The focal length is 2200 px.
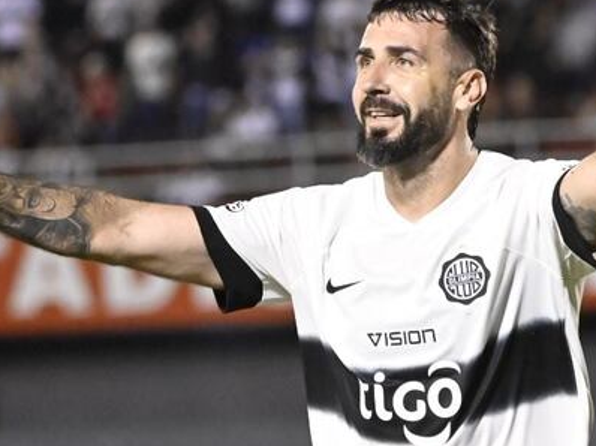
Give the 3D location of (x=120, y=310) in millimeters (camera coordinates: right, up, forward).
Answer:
(-1656, -818, 20554)

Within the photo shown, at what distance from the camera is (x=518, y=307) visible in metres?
4.98

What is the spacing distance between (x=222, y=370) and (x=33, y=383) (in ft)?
6.45

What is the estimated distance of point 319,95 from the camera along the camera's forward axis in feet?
65.0

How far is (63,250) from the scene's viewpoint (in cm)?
538

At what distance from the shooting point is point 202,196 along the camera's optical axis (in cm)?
1938

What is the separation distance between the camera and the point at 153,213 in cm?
537

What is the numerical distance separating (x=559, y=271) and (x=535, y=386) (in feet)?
0.88

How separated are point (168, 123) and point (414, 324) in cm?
1545

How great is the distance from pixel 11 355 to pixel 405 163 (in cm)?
1673

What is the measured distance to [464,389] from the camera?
4.91m

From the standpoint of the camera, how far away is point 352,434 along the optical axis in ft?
16.5

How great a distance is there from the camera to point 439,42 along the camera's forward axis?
5.16 m

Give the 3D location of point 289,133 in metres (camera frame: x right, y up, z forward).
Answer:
(-0.07, 0.80, 19.75)

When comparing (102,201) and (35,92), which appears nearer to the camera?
(102,201)

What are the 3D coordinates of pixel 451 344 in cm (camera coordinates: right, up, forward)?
(34, -27, 493)

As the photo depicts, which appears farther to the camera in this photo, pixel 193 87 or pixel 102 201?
pixel 193 87

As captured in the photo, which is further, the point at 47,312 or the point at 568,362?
the point at 47,312

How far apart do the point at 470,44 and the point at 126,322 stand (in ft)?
50.8

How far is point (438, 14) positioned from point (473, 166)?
37 centimetres

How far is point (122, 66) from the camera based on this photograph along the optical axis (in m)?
21.1
